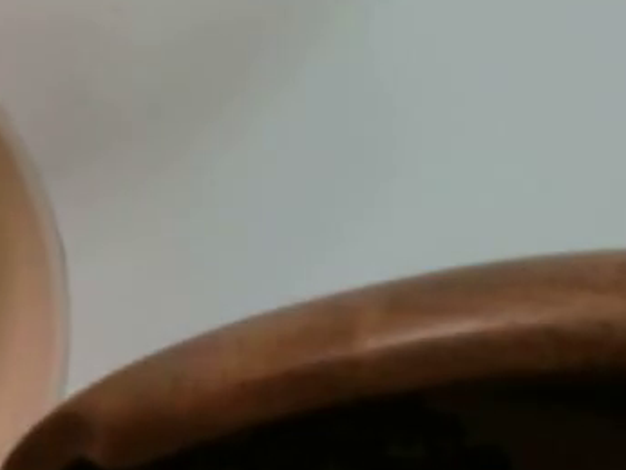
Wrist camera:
Q1. Along the viewing direction, how far away is the point at (324, 76)? Use cm.
A1. 43.1 cm

Q2. How much is the distance from the point at (94, 326) to the point at (270, 286)? Use cm.
A2. 6.8 cm

Q3. Need depth of the point at (473, 17) from the camera. Use cm.
A3. 47.0 cm

Q4. Which of the two, the point at (576, 217) or the point at (270, 286), is further from the camera?
A4. the point at (576, 217)

Q5. Along the viewing direction, how far away is the point at (190, 127)? Use cm.
A5. 40.1 cm

Q6. Depth reading at the point at (66, 149)? Use cm.
A6. 37.9 cm

Q7. the depth at the point at (94, 326)? Use cm.
A7. 38.1 cm

Q8. Estimate how far the point at (576, 217) lies from the point at (190, 127) in the physical scene. Use cm.
A8. 19.1 cm

